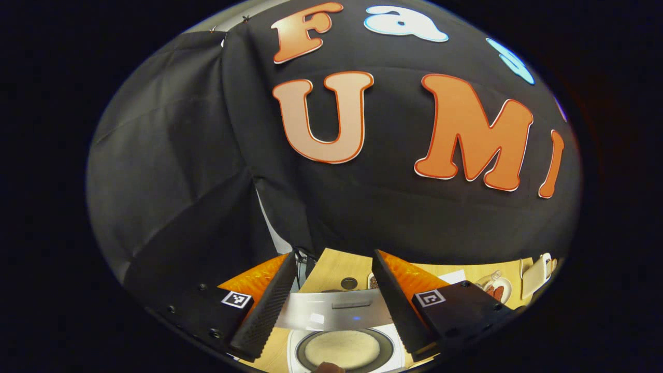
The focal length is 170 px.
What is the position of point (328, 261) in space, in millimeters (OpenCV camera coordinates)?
(-13, 315, 598)

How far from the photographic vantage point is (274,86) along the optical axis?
1.489ft

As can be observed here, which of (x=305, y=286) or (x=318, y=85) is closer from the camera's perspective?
(x=318, y=85)

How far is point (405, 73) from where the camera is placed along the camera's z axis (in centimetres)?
27.3

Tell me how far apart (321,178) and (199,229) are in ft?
1.638

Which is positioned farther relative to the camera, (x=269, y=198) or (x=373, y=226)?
(x=269, y=198)

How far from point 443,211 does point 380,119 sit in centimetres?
34.5

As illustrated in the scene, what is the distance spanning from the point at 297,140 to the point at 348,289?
608 mm

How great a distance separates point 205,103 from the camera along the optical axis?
1.345 feet

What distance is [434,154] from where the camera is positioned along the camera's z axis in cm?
34.8

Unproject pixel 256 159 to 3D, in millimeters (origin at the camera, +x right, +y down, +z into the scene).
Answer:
(-328, -154, 657)

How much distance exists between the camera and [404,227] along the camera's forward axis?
1.681ft

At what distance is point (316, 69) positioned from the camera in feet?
1.184

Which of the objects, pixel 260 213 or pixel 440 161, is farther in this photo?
pixel 260 213

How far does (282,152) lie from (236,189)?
0.859 ft

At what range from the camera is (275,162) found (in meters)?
0.671

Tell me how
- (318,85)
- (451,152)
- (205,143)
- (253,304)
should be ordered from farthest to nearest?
(205,143)
(318,85)
(451,152)
(253,304)

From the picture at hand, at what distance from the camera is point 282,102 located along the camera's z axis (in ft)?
1.569

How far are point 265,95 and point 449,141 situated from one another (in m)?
0.625

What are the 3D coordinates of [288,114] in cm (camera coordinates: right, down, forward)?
(-14.8, -29.5, 49.6)

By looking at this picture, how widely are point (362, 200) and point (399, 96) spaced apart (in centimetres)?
37.6

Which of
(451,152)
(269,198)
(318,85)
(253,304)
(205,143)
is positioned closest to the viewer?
(253,304)

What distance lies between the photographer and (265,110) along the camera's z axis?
0.537 metres
